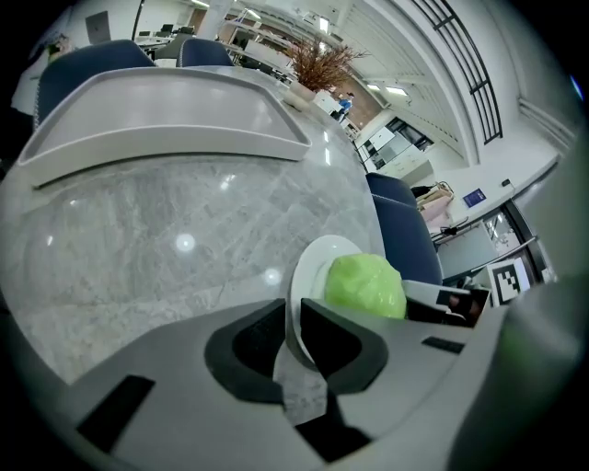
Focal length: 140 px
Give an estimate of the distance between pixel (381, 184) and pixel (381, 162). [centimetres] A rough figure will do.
Around 471 cm.
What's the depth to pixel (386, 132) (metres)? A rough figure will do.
3.58 m.
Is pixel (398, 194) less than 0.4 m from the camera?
no
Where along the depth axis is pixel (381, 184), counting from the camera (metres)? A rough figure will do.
Pixel (381, 184) sits about 0.61 m away.
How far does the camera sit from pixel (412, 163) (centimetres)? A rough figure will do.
Pixel (412, 163) sits about 246 cm away.
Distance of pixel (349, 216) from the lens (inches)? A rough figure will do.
That's 9 in.
